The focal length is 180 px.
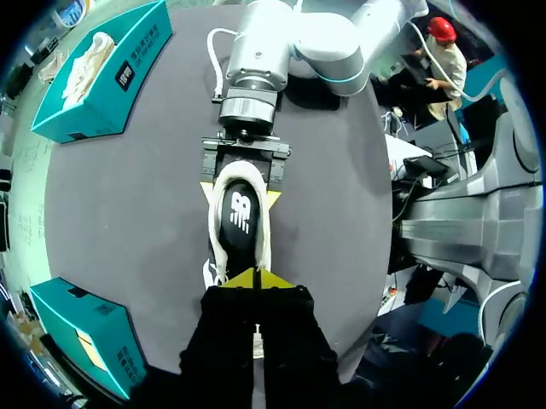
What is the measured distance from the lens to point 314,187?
33.2 centimetres

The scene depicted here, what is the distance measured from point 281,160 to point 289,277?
0.21 metres

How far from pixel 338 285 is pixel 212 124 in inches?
16.11

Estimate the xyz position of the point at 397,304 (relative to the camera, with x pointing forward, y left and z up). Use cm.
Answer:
(61.0, -65.4, -50.0)

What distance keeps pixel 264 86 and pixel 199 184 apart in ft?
0.64

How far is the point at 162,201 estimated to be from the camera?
0.29 m

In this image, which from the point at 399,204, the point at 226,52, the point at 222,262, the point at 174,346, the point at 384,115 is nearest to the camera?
the point at 222,262

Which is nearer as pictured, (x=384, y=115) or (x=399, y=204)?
(x=399, y=204)

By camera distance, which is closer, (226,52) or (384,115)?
(226,52)

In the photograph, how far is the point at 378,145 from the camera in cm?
36.7

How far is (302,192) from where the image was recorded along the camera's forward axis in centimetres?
32.8

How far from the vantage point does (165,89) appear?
11.59 inches

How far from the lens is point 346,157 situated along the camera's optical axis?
34.9 cm

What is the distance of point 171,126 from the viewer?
0.970 feet

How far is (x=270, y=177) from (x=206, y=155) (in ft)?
0.34

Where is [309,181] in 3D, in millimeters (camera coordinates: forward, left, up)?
(331, -81, 41)

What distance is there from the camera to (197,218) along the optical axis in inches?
11.69

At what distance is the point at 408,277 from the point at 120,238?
1099mm

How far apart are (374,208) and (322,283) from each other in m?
0.20

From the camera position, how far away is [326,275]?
32.7 cm

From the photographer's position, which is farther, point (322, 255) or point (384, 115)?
point (384, 115)

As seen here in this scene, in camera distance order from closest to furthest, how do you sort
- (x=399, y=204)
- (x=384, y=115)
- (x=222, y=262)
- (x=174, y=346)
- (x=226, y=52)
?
(x=222, y=262)
(x=174, y=346)
(x=226, y=52)
(x=399, y=204)
(x=384, y=115)

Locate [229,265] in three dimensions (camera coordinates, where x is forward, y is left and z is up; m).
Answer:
(0.265, 0.056, -0.095)
